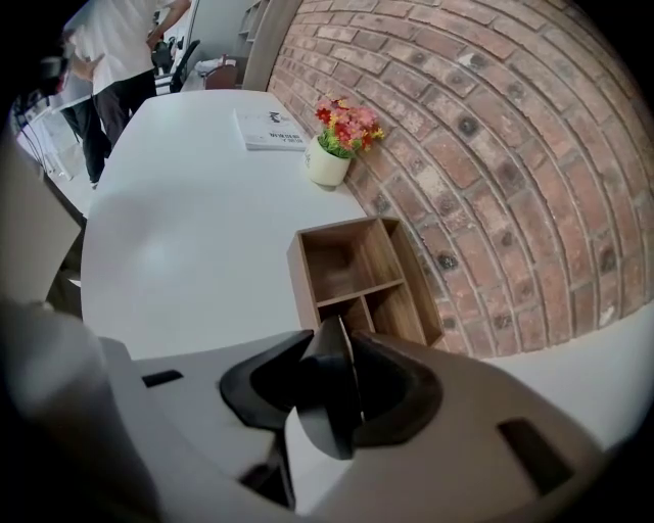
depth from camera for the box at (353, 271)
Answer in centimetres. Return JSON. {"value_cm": 26.6}
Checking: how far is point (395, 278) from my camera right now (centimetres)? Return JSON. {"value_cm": 19.3}
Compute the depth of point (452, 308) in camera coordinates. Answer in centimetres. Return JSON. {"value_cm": 28.6}
